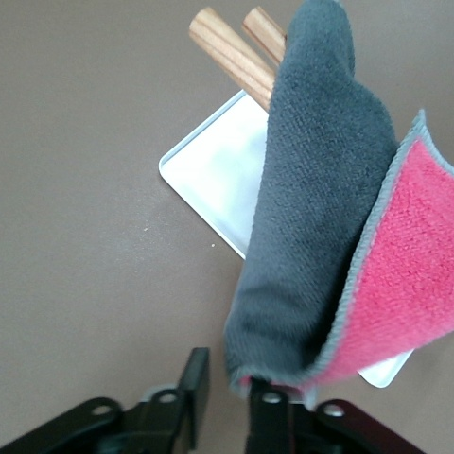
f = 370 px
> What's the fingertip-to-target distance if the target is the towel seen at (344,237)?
8 centimeters
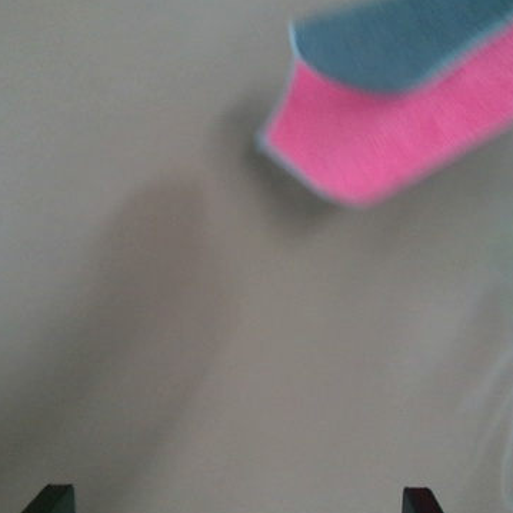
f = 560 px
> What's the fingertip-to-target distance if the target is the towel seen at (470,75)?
27 centimeters
